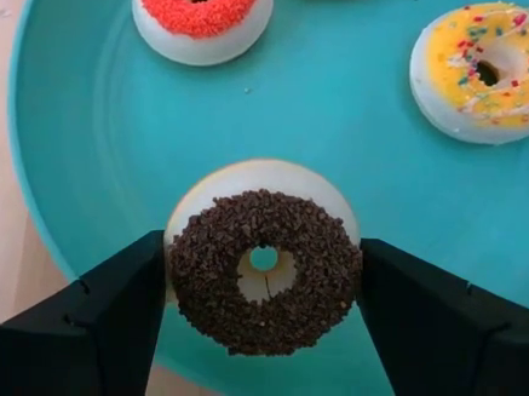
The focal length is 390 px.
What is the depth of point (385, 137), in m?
0.14
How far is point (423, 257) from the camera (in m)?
0.13
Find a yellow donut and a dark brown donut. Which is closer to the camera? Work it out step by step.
Yellow donut: at (498, 38), depth ~ 12.6 cm
Dark brown donut: at (253, 219), depth ~ 8.8 cm
Comparison: 8.8 < 12.6
Closer to the camera: dark brown donut
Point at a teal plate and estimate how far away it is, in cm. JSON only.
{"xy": [130, 121], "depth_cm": 14.1}
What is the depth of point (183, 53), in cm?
13.4
